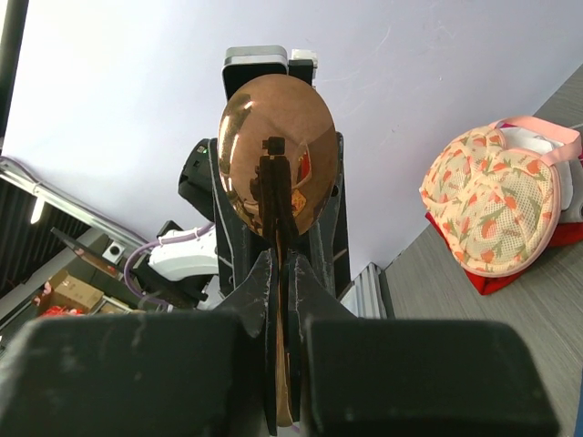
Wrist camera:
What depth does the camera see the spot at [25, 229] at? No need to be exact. It's 3464 millimetres away.
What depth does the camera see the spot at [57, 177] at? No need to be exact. It's 882 millimetres away.
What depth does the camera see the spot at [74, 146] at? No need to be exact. It's 832 millimetres away.
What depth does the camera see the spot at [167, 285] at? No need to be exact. It's 546 millimetres away.
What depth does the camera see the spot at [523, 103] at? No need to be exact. It's 687 millimetres away.
